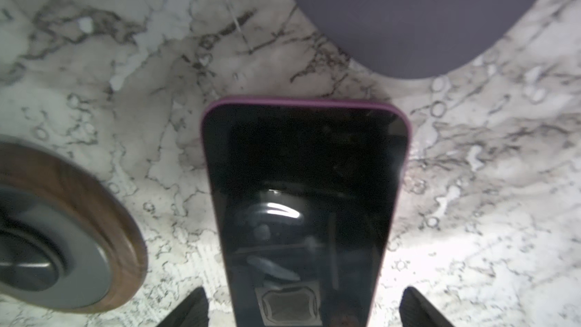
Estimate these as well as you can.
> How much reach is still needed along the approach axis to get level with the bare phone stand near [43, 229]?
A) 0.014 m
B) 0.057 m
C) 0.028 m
A) 0.014 m
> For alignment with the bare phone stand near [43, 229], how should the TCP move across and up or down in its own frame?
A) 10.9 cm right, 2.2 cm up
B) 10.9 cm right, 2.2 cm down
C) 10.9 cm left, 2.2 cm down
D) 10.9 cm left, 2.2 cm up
D) 10.9 cm left, 2.2 cm up
